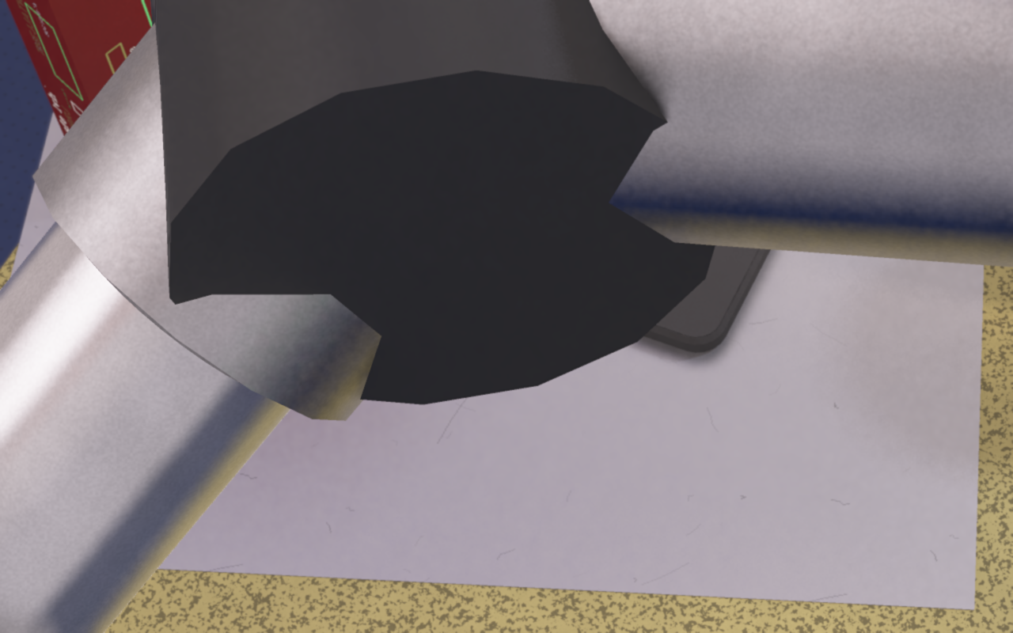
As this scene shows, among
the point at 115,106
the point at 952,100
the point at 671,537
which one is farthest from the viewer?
the point at 671,537

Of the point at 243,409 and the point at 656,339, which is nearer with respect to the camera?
the point at 243,409

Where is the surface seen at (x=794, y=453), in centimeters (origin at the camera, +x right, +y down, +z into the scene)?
(9.5, 4.5, 88.8)

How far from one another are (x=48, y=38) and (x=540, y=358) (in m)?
0.428

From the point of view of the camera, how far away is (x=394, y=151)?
1.541 ft

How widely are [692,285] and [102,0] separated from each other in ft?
1.413

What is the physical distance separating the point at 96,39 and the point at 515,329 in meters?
0.423

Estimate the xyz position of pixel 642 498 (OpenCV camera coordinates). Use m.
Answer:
(0.045, 0.060, 0.886)

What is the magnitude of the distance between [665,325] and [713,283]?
2.3 centimetres

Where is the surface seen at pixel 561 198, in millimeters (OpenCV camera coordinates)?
(10, -21, 487)

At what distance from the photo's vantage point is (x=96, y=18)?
2.958 feet

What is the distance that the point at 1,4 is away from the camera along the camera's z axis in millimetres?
2236

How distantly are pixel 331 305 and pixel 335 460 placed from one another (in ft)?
1.334

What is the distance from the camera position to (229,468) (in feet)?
1.752

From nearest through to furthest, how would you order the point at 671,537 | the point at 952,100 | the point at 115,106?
the point at 952,100 < the point at 115,106 < the point at 671,537

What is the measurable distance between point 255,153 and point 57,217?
6.1cm

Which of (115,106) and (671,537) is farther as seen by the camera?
(671,537)

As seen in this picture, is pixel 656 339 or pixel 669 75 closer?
pixel 669 75

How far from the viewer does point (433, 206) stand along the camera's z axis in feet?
1.589

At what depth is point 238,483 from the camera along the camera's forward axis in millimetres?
907

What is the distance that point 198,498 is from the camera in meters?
0.533

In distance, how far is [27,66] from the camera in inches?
86.44

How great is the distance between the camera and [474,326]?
1.699 feet
